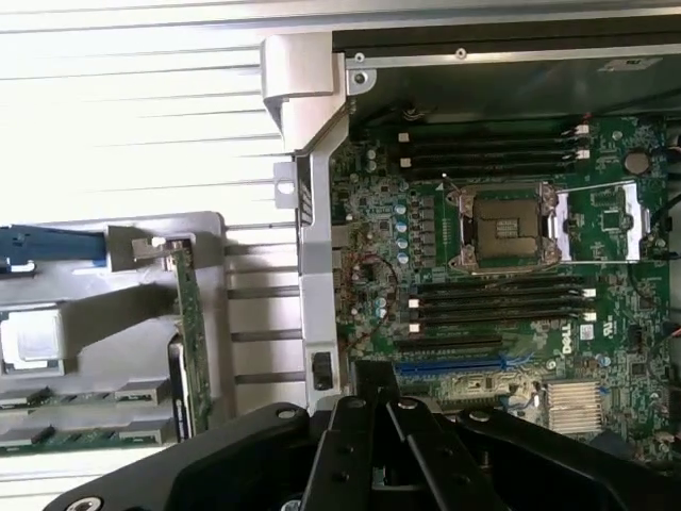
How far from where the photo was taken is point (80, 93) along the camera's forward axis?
0.38m

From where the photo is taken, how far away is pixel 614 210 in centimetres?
35.8

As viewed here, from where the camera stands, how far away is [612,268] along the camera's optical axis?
14.18 inches

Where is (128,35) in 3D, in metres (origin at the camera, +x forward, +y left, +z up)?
(0.376, 0.192, 0.204)

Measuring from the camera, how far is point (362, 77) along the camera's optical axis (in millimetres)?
209

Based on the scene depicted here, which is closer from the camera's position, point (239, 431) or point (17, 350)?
point (239, 431)

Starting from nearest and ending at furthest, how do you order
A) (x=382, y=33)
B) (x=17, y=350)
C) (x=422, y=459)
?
1. (x=422, y=459)
2. (x=382, y=33)
3. (x=17, y=350)

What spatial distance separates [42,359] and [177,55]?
280 mm

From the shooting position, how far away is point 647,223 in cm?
29.4

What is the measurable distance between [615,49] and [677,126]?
0.677 feet

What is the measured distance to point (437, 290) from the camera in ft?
1.18

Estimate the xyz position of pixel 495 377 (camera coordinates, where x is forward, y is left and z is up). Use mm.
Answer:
(368, -137, -103)

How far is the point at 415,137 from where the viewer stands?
0.35 metres

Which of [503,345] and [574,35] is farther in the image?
[503,345]

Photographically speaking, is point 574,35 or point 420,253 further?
point 420,253

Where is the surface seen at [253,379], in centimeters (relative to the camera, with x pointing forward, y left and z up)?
(38.8, 8.0, -11.1)

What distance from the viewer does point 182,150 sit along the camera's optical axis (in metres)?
0.38

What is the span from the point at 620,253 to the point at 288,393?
0.32 metres

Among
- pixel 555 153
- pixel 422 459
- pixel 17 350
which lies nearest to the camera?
pixel 422 459

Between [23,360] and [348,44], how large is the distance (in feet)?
0.82

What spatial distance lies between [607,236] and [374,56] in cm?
27.5

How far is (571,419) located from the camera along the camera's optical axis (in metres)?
0.36

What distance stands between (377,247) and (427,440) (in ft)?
0.91
